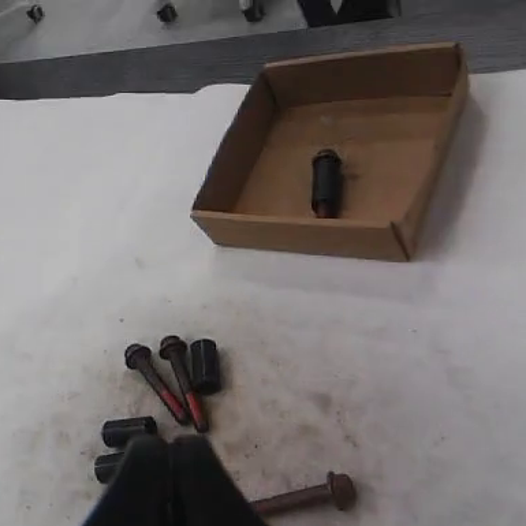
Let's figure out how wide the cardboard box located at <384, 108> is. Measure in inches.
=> 6.5
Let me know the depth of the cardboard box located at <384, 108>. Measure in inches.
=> 20.1
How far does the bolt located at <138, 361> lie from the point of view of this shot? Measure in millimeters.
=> 481
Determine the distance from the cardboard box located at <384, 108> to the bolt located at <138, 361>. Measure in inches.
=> 10.5
